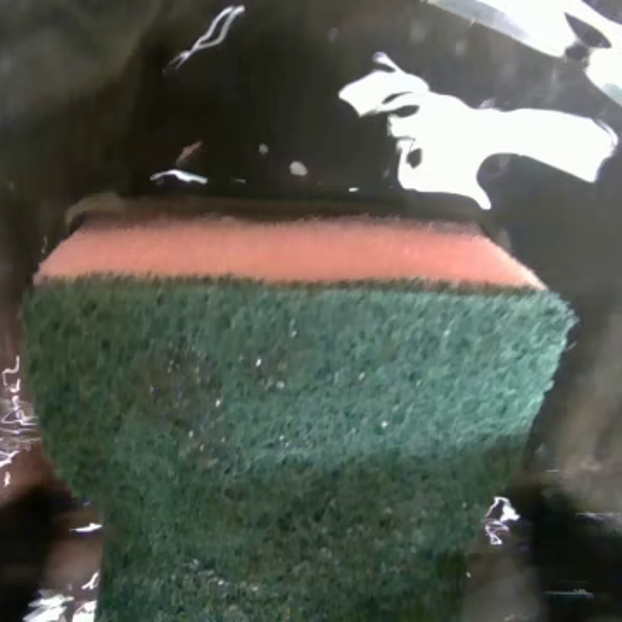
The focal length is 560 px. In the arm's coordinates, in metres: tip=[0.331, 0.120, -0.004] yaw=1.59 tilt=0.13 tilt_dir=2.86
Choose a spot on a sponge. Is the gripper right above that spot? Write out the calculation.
Sponge: at (291, 431)
Going straight down, the gripper lands at: (286, 510)
Gap right in the picture ≈ 0.000 m
Gap up in the picture ≈ 0.027 m
Picture right, in the arm's axes = (cos(yaw), sin(yaw)) = (cos(1.59), sin(1.59)) = (-0.019, 1.000)
Picture up, in the arm's axes = (-sin(yaw), cos(yaw)) = (-1.000, -0.019)
Move = gap right * picture right + gap up * picture up = 0.000 * (-0.019, 1.000) + 0.027 * (-1.000, -0.019) = (-0.027, -0.001) m
Target = tip + move = (0.331, 0.120) + (-0.027, -0.001) = (0.304, 0.119) m
Distance to move = sqrt((-0.027)^2 + (-0.001)^2) = 0.027 m
Lined up (within 0.02 m)? 0.027 >= 0.02, so no
